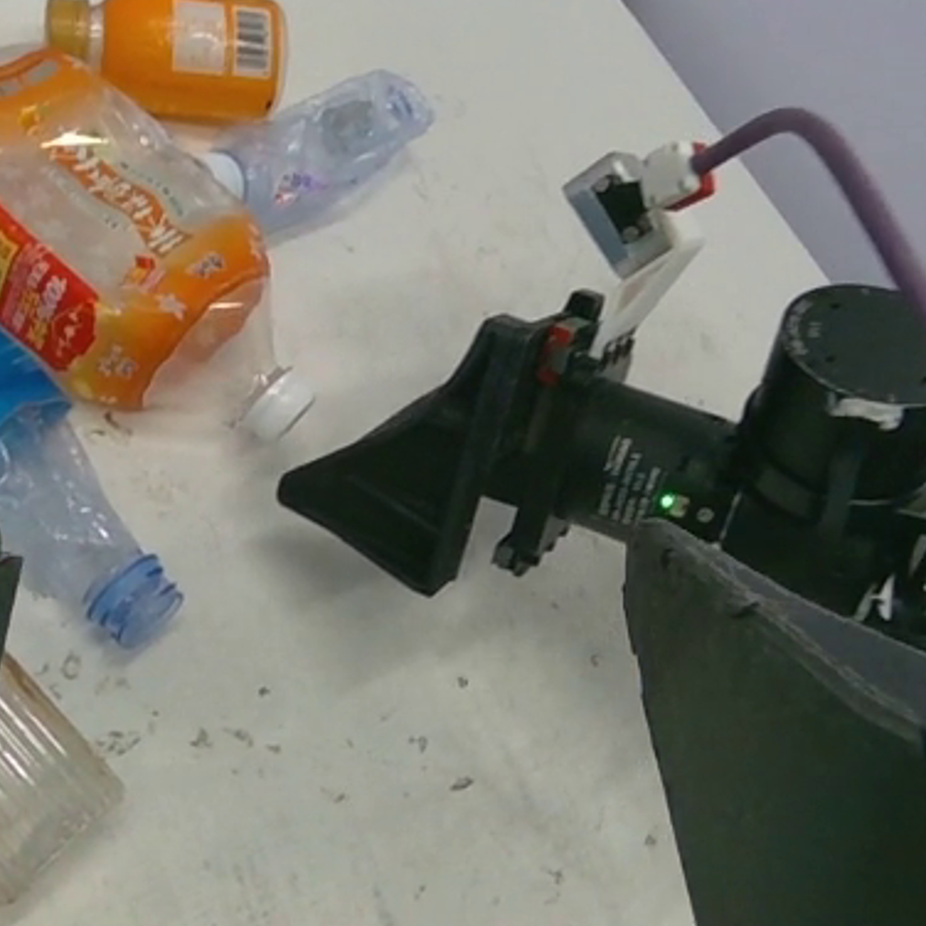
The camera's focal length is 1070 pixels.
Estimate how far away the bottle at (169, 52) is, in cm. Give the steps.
Physical size: about 11.8 cm
Edge pixels: (45, 37), (284, 66)
Apparent size = sqrt((284 - 45)^2 + (66 - 37)^2) = 241 px
Depth = focal length * physical size / apparent size = 1070 * 11.8 / 241 = 52.4 cm
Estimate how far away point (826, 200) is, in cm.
82.0
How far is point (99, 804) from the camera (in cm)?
33.0
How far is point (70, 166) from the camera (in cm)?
43.5
